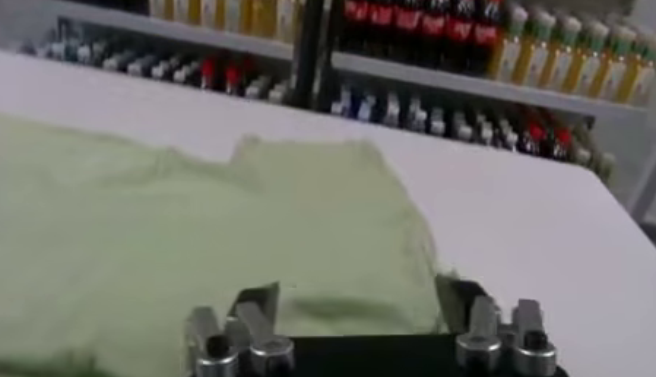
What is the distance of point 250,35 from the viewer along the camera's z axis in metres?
1.362

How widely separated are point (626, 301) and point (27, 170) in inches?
20.90

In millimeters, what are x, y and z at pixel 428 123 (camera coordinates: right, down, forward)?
(304, -195, 1442)

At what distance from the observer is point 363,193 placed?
1.557 feet

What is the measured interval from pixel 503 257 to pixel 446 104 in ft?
3.942

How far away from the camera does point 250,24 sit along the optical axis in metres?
1.359

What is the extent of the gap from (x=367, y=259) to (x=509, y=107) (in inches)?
51.99

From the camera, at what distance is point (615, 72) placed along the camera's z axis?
1.263 metres

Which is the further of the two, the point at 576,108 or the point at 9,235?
the point at 576,108

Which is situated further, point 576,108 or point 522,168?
point 576,108

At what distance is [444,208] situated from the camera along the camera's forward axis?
1.607ft

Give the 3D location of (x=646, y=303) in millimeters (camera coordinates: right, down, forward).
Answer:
(268, 96, 392)

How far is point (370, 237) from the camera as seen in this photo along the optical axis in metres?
0.412

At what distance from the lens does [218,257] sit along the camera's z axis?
1.203 feet

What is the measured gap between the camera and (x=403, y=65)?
1303mm

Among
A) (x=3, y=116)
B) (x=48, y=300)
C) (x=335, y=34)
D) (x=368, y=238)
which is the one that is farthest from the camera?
(x=335, y=34)

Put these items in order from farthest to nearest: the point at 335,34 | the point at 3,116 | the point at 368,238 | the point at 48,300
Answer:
the point at 335,34 > the point at 3,116 > the point at 368,238 > the point at 48,300

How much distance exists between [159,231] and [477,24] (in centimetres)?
113.7

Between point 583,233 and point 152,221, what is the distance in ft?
1.358

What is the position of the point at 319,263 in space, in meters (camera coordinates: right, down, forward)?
(-0.006, 0.058, 0.370)

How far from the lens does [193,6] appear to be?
134.6 cm

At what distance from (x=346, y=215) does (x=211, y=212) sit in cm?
12.0

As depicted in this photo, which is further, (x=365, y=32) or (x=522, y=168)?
(x=365, y=32)
